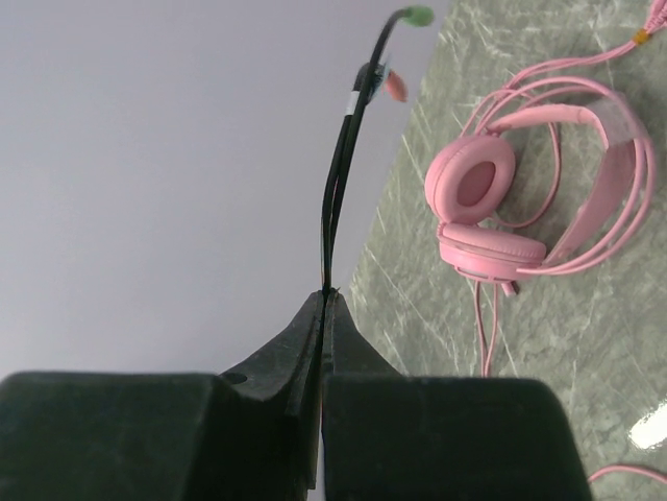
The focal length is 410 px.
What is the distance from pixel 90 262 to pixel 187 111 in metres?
0.321

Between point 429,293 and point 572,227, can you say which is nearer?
point 572,227

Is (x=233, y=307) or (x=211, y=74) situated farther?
(x=233, y=307)

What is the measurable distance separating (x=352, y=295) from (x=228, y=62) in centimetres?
53.3

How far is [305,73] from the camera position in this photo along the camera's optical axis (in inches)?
23.02

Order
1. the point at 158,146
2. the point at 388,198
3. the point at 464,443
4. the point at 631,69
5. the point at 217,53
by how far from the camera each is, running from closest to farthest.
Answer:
the point at 464,443, the point at 631,69, the point at 217,53, the point at 158,146, the point at 388,198

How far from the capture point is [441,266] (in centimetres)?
60.6

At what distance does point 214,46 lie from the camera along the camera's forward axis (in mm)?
525

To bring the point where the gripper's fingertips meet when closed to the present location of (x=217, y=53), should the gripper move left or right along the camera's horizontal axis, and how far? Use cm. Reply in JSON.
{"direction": "left", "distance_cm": 15.7}

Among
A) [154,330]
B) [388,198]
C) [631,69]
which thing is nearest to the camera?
[631,69]

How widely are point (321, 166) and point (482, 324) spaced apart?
36.1cm

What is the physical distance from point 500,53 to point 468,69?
0.058 m

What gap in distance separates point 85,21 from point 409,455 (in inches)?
23.58

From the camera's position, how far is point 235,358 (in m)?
0.992

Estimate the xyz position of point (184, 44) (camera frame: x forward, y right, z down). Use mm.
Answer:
(514, -198, -257)

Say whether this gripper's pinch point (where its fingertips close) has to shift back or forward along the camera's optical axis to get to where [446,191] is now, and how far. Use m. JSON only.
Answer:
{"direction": "forward", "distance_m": 0.286}

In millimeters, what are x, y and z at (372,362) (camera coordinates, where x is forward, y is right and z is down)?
(83, 6, 23)

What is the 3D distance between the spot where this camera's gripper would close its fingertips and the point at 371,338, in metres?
0.698

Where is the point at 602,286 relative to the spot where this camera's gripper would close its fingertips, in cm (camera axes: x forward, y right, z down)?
(22.7, 24.7, 1.7)

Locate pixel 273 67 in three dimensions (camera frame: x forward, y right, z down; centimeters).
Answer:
(56.4, -9.4, -25.0)

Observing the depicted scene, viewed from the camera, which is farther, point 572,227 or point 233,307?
point 233,307

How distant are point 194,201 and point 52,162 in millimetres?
197

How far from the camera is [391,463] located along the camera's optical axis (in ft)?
0.098

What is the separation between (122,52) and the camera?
0.499 meters

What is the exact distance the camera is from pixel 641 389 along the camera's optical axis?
0.347 metres

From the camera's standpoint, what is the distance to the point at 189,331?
0.877 m

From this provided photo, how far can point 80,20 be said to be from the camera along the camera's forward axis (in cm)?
46.6
